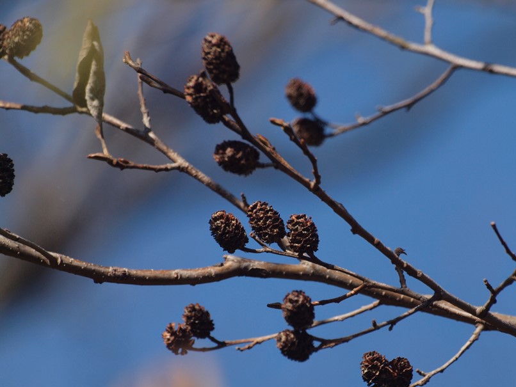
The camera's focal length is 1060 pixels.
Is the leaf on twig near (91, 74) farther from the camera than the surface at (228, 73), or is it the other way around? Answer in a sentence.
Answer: The leaf on twig near (91, 74) lies farther out.
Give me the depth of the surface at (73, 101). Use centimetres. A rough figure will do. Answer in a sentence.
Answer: It's about 40 centimetres away.
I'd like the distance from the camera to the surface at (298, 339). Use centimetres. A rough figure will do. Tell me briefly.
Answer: Around 37 centimetres.
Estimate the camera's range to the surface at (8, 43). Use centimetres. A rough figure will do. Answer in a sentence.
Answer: I'd say 39 centimetres.
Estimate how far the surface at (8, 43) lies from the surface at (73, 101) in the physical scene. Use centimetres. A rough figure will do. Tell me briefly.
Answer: approx 3 centimetres
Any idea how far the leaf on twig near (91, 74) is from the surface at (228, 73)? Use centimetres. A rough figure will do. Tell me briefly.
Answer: Around 8 centimetres.
